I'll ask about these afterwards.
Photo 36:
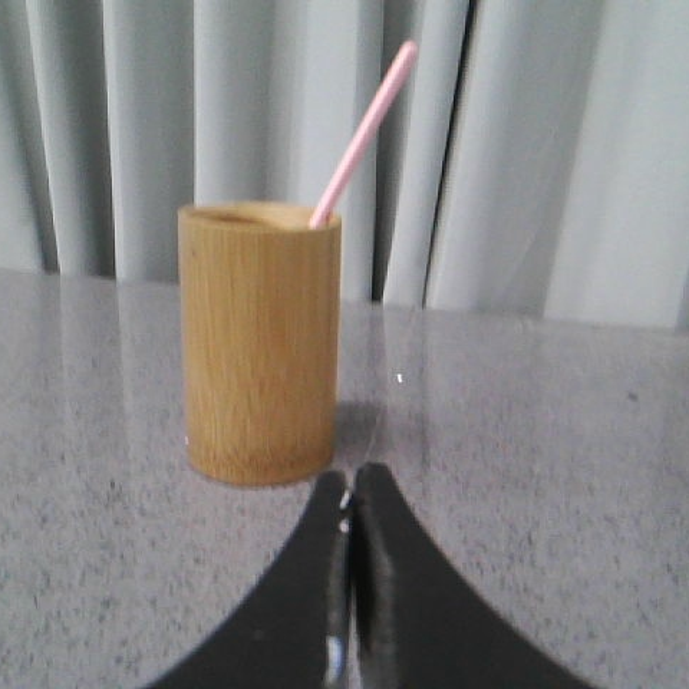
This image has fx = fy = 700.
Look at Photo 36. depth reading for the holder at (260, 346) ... 0.327 metres
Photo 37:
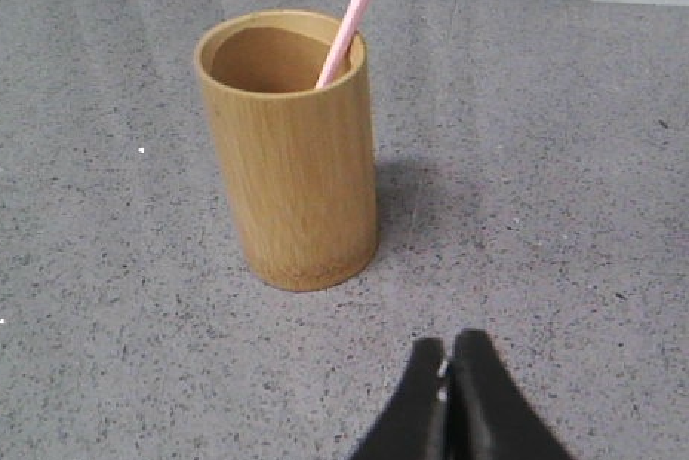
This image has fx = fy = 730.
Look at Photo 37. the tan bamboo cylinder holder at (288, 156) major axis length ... 0.148 metres
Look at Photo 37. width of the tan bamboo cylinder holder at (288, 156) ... 0.074 metres
